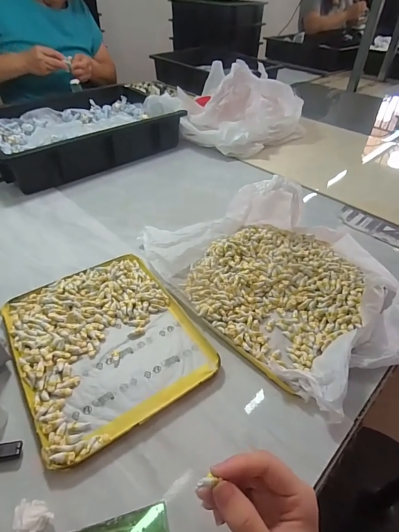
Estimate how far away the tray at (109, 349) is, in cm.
40.4
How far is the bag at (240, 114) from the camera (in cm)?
83.7
